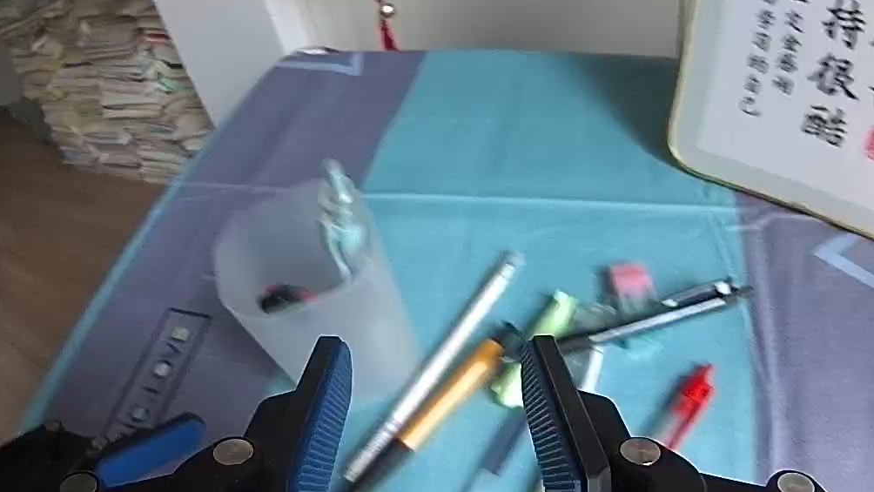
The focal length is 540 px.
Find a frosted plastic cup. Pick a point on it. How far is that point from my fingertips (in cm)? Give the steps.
Where the fingertips would meet: pixel (443, 359), depth ≈ 12.9 cm
Frosted plastic cup: pixel (271, 242), depth ≈ 24.2 cm
Ahead = object depth - fingertip depth = 24.2 - 12.9 = 11.3 cm
Right of the fingertips ≈ -7.9 cm
Down from the fingertips ≈ -2.2 cm
Total distance = √(ahead² + right² + down²) = √(11.3² + (-7.9)² + (-2.2)²) = 14.0 cm
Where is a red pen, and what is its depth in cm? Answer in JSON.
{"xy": [692, 396], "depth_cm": 22.2}
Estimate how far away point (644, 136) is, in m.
0.356
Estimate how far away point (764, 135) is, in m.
0.284
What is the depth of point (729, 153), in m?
0.301
